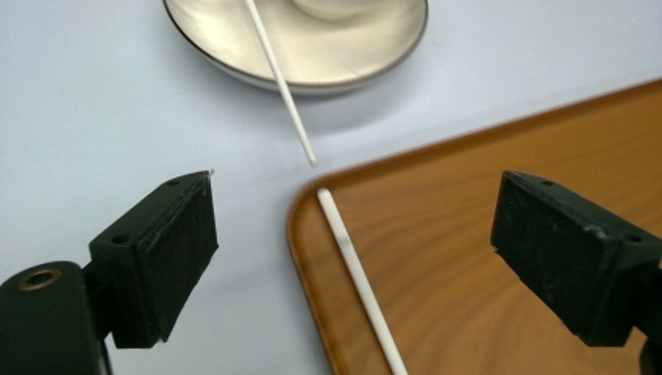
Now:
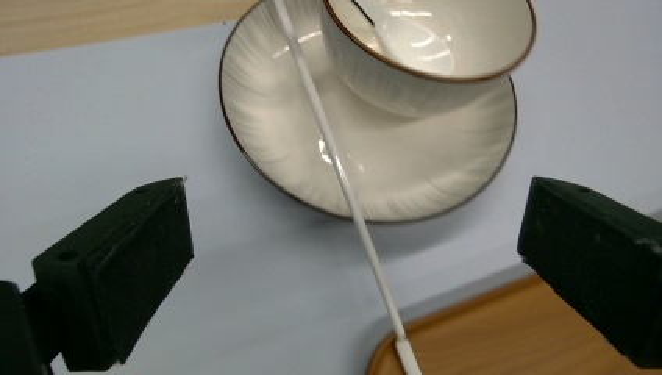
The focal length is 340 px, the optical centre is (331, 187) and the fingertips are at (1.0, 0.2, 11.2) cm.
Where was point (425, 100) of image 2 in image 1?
out of view
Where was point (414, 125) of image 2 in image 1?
[343, 32]
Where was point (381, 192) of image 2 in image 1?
[311, 78]
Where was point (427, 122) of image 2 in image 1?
[355, 29]
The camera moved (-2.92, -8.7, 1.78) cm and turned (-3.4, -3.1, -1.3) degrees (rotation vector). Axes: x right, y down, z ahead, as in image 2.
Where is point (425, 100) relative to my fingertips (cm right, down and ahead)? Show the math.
Same point in image 1: out of view, so can't triangulate
Depth by eye ≈ 17.1 cm
Right of the camera = (x - centre x) · depth / focal length = (425 - 331) · 17.1 / 340 = 4.7 cm
Down from the camera = (y - centre y) · depth / focal length = (100 - 187) · 17.1 / 340 = -4.4 cm
From the fingertips = (right, down, depth) - fingertips = (4.7, -4.4, 17.1) - (1.0, 0.2, 11.2) = (3.7, -4.6, 5.9) cm
Would the fingertips close on that exact spot? no
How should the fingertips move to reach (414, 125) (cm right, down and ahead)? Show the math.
Same point in image 1: (343, 32)
Lens distortion: small
Corrected for the turn = (343, 32) rotated by (3.4, 3.1, 1.3) degrees = (366, 7)
Shift in y = 7 - 125 = -118 px
Pixels from centre = 7 - 187 = -180 px
Depth = (focal length · move down - pixels from centre · move ahead) / shift = (340 · (-8.7) - (-180) · 1.78) / (-118) = (-2958 - (-320.4)) / (-118) = -2637.6 / (-118) = 22.4 cm
Right of the camera = (x - centre x) · depth / focal length = (414 - 331) · 22.4 / 340 = 5.5 cm
Down from the camera = (y - centre y) · depth / focal length = (125 - 187) · 22.4 / 340 = -4.1 cm
From the fingertips = (right, down, depth) - fingertips = (5.5, -4.1, 22.4) - (1.0, 0.2, 11.2) = (4.5, -4.3, 11.2) cm
Would the fingertips close on that exact spot? no
